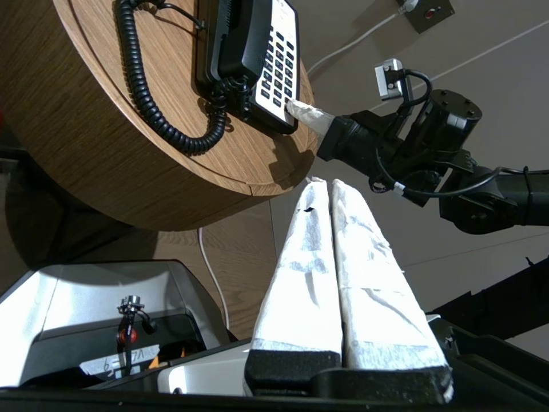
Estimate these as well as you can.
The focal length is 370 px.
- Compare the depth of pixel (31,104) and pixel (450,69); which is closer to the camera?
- The nearer one is pixel (31,104).
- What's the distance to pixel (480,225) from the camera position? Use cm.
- Looks like 41.8 centimeters.
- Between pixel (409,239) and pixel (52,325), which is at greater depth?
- Pixel (409,239) is further away.
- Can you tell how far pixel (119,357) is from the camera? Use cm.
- 65.6 centimeters from the camera.
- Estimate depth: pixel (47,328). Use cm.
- Roughly 58.2 centimeters.
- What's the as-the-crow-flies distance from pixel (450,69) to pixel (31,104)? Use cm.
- It's about 111.1 centimeters.
